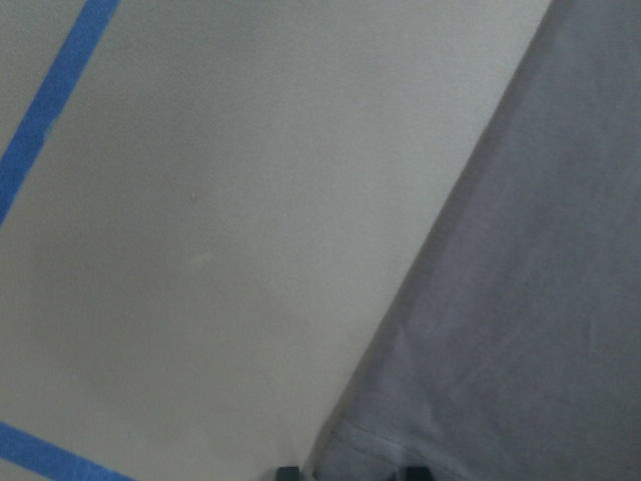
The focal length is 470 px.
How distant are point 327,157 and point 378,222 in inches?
1.16

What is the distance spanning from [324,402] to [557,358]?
87 millimetres

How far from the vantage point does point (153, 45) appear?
165 millimetres

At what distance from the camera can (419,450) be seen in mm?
161

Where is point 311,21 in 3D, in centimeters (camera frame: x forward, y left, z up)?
(16.9, 0.3, 8.0)

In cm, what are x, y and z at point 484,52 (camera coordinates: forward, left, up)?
(17.3, -6.0, 7.1)

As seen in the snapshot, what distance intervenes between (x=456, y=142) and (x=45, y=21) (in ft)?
0.498

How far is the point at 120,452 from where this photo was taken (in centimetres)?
15.5

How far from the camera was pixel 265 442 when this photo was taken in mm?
159

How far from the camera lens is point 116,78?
163mm

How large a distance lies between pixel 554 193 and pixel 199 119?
0.132m

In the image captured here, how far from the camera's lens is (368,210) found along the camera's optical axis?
0.166 m

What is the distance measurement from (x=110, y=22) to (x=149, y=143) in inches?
1.81

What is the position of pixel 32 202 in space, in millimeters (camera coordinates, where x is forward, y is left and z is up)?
(158, 98, 14)

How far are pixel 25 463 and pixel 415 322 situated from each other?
13.8 cm

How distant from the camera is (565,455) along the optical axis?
16.7 cm

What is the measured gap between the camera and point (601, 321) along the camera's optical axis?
17.3 centimetres

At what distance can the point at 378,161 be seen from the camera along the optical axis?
167 millimetres
